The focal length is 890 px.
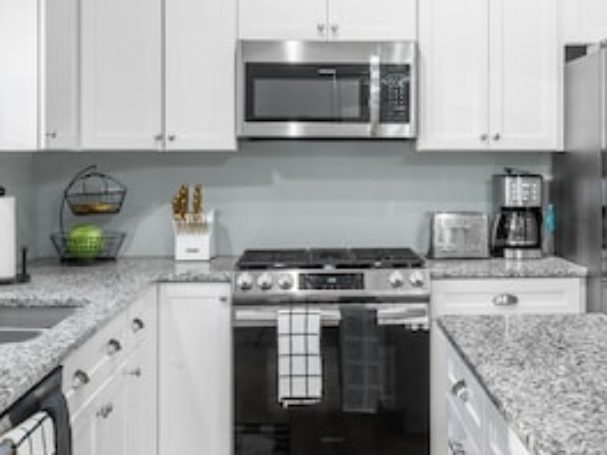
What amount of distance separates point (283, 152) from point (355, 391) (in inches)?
46.8

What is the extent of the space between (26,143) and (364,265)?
4.27 ft

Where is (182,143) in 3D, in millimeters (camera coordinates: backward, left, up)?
(-3700, 497, 352)

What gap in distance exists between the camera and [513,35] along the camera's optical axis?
11.9ft

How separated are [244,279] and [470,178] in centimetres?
123

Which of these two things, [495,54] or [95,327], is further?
[495,54]

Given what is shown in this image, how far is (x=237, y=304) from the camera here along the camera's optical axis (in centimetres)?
340

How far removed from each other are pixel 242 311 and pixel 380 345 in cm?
53

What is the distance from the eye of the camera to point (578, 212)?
3523 mm

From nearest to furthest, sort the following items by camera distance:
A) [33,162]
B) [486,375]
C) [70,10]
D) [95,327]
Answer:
[486,375] → [95,327] → [70,10] → [33,162]

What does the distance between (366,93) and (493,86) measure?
0.54 metres

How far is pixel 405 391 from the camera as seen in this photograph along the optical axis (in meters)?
3.38

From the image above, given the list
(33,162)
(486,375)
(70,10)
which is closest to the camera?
(486,375)

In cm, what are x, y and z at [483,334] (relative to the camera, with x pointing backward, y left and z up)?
(-208, -42, -25)

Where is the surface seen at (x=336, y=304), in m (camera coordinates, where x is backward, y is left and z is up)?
(-3.36, -0.13, -0.28)

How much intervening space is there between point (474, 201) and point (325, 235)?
0.70 metres

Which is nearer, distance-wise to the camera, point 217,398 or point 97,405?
point 97,405

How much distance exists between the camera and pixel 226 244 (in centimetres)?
405

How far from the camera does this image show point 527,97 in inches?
144

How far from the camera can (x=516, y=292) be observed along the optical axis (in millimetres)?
3444

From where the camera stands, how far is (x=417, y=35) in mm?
3628

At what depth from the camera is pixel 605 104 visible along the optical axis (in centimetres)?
318
